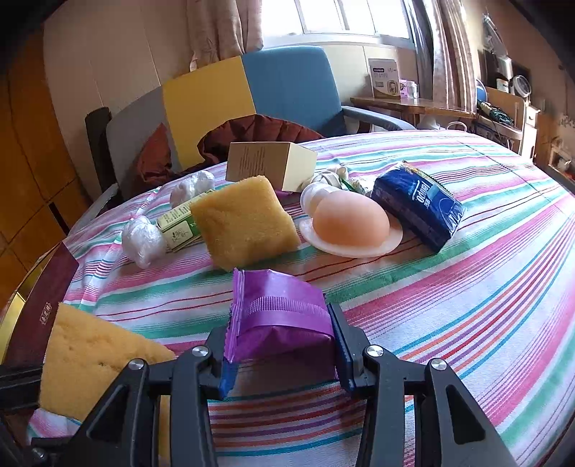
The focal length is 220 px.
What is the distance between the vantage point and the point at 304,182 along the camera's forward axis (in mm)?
224

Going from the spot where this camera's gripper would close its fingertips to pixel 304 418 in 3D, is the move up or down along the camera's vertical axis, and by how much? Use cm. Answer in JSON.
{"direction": "down", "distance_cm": 4.0}

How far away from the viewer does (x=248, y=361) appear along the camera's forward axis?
10.7cm

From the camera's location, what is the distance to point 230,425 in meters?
0.08

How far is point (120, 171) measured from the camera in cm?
79.9

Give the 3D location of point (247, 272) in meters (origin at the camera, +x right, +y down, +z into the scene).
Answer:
(-0.020, 0.011, 0.110)

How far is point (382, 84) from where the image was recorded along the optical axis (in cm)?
80.7

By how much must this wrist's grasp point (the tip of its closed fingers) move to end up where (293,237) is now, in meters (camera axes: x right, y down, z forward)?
(0.004, -0.045, 0.024)

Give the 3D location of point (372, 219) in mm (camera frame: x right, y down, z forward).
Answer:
(56, -20, 135)

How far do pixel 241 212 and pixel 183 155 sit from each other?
874 millimetres

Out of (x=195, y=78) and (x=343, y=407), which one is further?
(x=195, y=78)

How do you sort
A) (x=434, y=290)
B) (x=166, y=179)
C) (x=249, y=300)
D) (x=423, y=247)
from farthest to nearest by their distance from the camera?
(x=166, y=179) → (x=423, y=247) → (x=434, y=290) → (x=249, y=300)

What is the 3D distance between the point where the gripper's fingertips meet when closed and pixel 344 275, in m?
0.04

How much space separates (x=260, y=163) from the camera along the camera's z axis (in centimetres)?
21.8

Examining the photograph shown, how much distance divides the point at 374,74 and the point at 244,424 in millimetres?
1294

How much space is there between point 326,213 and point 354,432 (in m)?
0.13

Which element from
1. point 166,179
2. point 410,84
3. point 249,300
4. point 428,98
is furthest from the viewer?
point 428,98

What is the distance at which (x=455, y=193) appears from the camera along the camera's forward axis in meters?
0.19

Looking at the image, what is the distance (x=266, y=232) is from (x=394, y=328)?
3.89 inches

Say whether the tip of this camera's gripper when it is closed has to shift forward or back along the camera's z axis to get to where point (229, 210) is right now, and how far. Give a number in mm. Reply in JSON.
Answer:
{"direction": "forward", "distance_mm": 20}

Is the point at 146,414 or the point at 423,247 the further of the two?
the point at 423,247

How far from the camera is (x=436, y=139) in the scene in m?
0.34

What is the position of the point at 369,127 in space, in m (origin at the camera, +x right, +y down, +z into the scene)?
(0.484, -0.719, 1.075)

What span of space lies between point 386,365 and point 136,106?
1197mm

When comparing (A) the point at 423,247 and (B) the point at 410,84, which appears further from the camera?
(B) the point at 410,84

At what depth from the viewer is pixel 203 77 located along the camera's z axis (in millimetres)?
680

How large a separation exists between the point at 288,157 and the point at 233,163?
82mm
